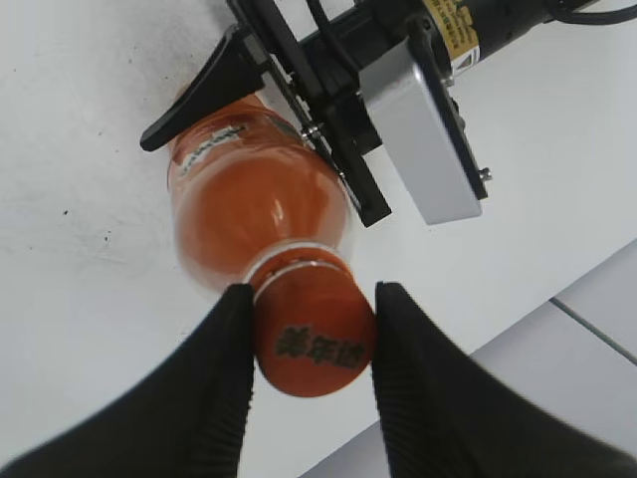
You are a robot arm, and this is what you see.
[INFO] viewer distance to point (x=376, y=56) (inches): 10
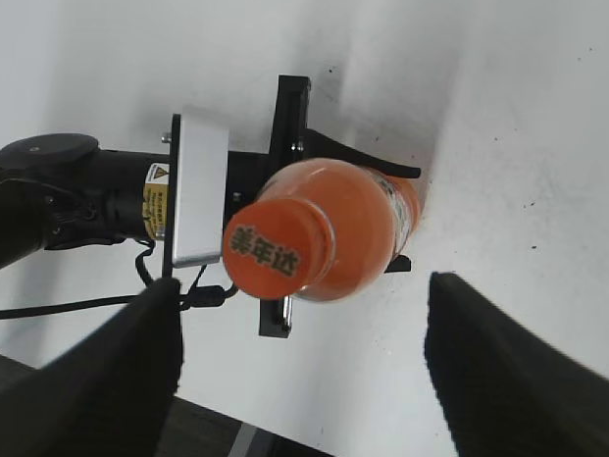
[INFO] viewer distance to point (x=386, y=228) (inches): 8
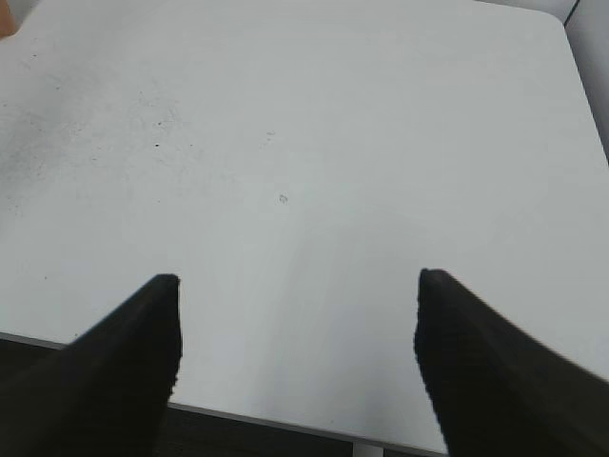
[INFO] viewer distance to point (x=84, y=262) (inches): 15
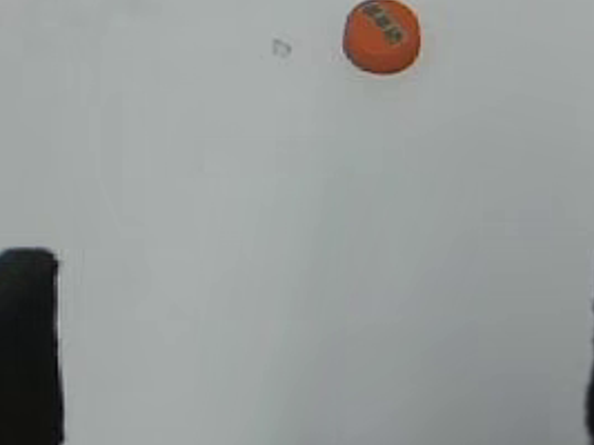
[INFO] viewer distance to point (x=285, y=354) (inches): 14
